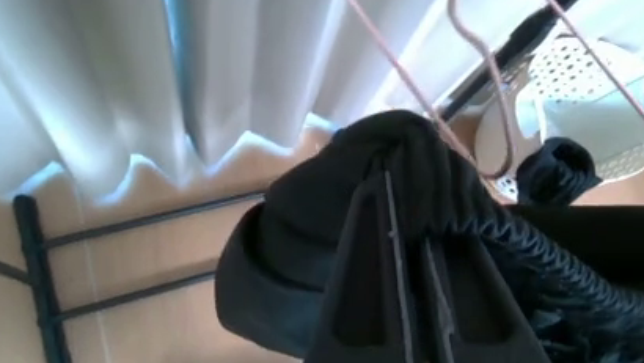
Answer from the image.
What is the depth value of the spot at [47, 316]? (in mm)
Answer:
1134
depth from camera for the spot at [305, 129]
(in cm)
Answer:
139.7
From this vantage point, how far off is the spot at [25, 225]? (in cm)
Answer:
118.6
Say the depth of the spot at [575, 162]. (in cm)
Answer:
112.7
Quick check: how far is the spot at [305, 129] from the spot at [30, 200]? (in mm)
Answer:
665
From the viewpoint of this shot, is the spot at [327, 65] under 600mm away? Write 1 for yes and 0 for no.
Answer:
0
